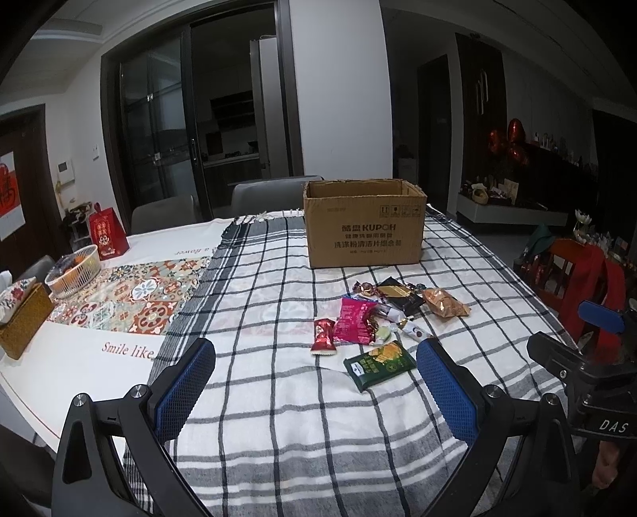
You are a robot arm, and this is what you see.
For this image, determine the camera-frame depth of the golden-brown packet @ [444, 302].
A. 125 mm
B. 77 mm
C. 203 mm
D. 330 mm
D
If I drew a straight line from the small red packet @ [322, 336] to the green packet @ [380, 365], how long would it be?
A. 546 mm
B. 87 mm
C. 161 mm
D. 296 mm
B
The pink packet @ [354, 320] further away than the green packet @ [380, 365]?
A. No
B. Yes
B
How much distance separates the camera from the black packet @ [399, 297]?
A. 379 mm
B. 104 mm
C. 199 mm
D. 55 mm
A
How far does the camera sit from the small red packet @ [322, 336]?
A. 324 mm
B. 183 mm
A
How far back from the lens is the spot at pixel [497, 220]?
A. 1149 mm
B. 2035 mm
B
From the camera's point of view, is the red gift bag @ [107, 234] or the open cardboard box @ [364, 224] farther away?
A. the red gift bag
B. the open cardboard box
A
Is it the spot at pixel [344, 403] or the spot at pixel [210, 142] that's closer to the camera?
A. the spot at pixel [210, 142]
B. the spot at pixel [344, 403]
B
